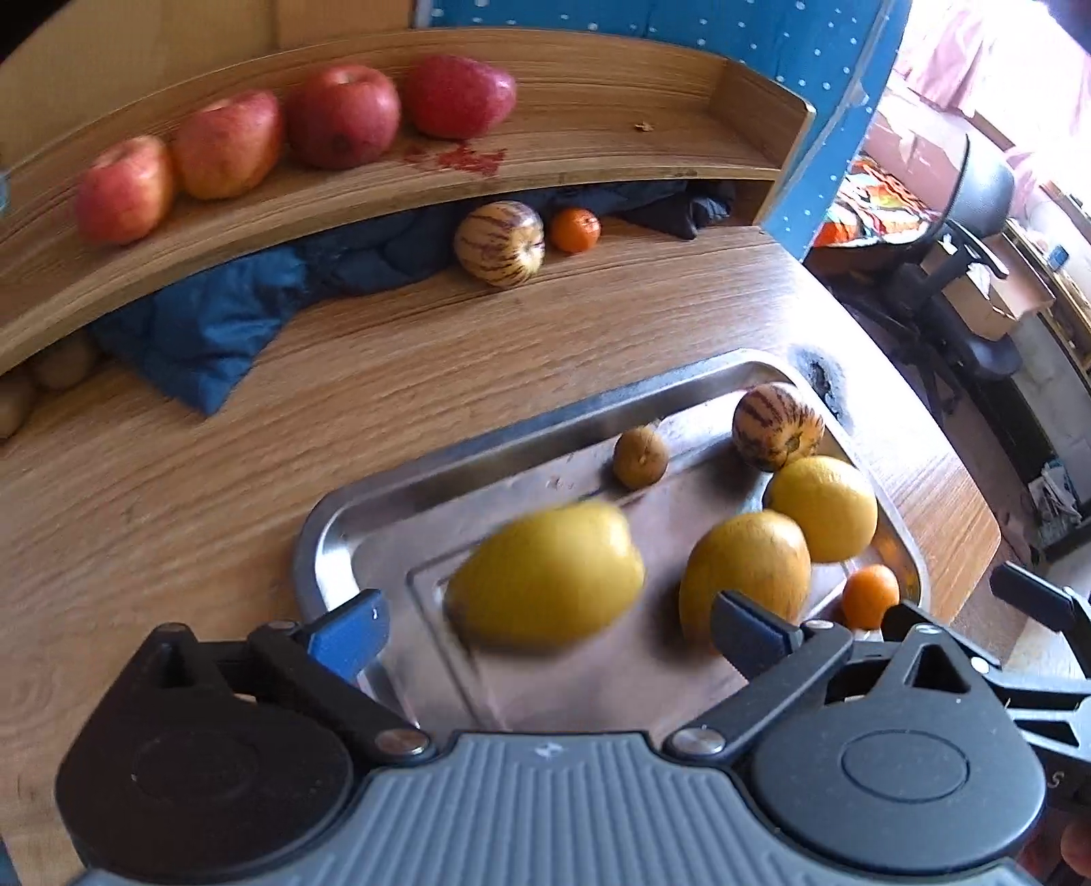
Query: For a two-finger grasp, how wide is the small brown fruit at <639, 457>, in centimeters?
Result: 2.8cm
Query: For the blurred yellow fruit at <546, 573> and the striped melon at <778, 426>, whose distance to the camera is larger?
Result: the striped melon
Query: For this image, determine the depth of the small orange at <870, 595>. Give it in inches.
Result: 8.3in
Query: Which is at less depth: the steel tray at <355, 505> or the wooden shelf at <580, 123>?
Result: the steel tray
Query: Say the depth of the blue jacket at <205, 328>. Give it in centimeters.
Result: 20.8cm
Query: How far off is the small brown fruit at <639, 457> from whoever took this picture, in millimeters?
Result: 231mm
